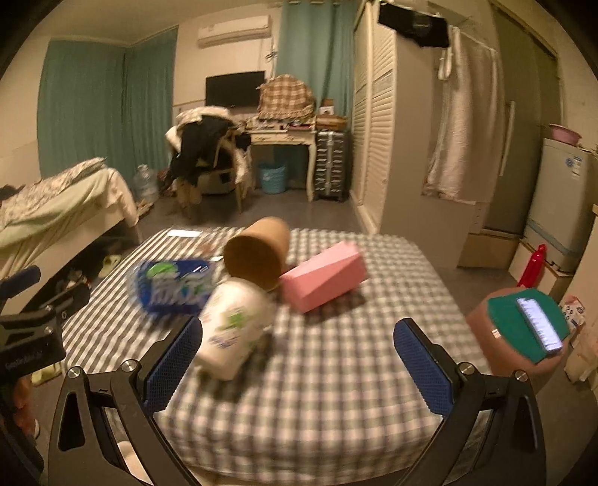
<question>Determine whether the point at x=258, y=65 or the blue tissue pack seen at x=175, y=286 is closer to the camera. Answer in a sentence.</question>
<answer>Of the two, the point at x=258, y=65 and the blue tissue pack seen at x=175, y=286, the one nearest the camera is the blue tissue pack seen at x=175, y=286.</answer>
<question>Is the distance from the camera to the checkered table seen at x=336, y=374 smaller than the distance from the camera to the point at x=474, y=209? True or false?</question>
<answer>true</answer>
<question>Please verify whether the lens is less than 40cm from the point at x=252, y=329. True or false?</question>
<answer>true</answer>
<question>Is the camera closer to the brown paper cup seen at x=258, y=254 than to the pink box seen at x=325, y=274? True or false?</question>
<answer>false</answer>
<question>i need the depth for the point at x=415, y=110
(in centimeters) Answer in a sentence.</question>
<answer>The point at x=415, y=110 lies at roughly 83.9cm from the camera.</answer>
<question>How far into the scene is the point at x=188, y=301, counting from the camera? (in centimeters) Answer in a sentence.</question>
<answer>The z-distance from the camera to the point at x=188, y=301 is 23.1cm.</answer>
